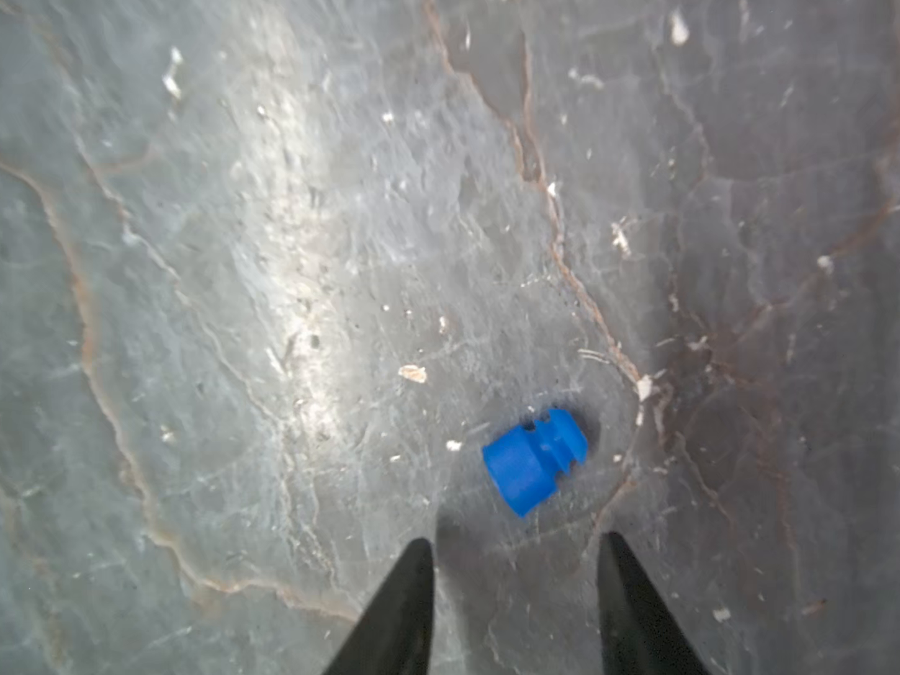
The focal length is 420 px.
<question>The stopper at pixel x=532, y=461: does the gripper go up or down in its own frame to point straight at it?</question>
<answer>up</answer>
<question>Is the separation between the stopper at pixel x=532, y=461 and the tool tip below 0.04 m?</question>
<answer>yes</answer>
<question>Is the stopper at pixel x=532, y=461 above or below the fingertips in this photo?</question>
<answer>above</answer>
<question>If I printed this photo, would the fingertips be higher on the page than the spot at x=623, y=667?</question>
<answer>yes</answer>
